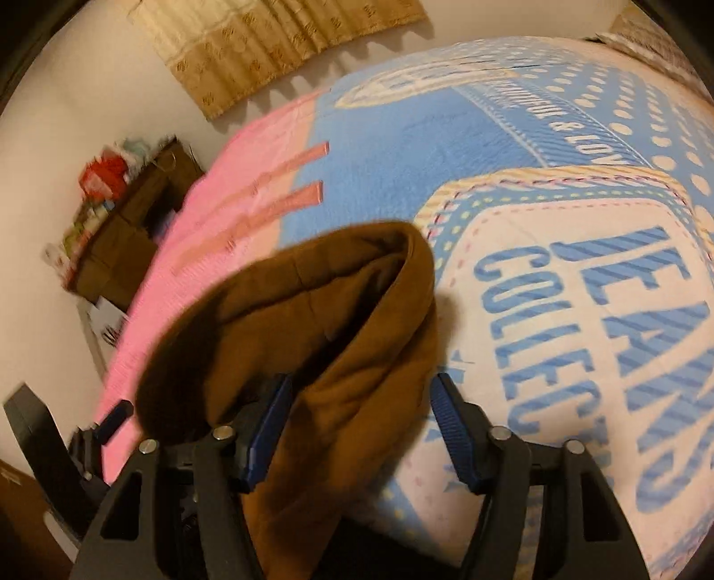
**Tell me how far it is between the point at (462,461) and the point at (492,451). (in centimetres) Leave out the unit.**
1.0

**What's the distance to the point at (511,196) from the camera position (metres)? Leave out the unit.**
0.160

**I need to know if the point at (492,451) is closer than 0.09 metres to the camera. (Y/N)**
Y

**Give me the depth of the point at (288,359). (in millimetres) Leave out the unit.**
135

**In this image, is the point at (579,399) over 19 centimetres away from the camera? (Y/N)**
N

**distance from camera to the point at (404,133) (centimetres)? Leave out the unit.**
26.2

